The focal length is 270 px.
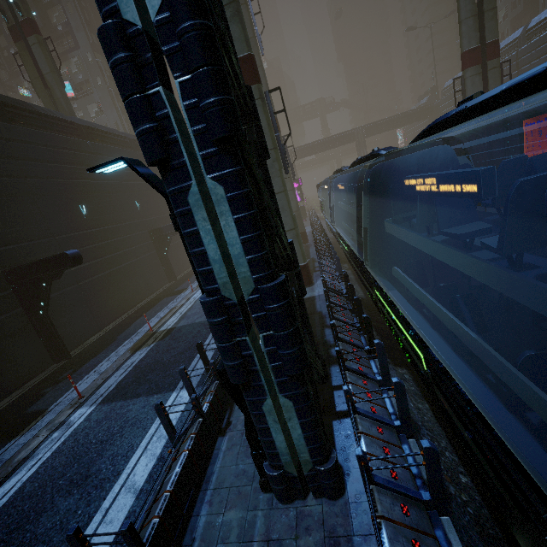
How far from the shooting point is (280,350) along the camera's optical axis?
3.59 meters

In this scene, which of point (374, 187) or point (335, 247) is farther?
point (335, 247)

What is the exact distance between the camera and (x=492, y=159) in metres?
20.1

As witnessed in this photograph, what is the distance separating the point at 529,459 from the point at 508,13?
72895 mm

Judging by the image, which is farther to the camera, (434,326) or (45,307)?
(45,307)

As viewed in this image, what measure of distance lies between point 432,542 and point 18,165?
20.7 m

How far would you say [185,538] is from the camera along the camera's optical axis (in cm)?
438

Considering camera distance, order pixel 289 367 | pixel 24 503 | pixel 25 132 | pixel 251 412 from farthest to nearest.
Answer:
1. pixel 25 132
2. pixel 24 503
3. pixel 251 412
4. pixel 289 367

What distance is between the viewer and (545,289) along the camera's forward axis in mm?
1979

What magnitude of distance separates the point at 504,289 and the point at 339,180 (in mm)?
13276

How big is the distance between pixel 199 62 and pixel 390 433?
5.85 meters

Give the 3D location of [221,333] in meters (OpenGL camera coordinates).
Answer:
(-0.68, -0.79, -3.58)

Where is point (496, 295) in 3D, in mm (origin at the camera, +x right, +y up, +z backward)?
(4309, -422, -5293)

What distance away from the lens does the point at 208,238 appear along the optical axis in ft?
10.7

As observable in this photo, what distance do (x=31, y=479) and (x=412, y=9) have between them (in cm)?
11160

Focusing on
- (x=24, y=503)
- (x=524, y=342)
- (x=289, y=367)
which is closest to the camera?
(x=289, y=367)

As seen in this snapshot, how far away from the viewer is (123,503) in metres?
5.27

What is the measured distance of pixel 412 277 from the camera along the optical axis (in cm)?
642

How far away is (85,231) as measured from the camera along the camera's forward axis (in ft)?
56.7

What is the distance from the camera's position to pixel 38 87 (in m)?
22.0

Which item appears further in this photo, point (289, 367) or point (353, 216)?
point (353, 216)

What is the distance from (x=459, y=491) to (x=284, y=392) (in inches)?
140

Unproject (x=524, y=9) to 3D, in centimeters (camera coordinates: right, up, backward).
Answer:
(3981, 4185, -4341)
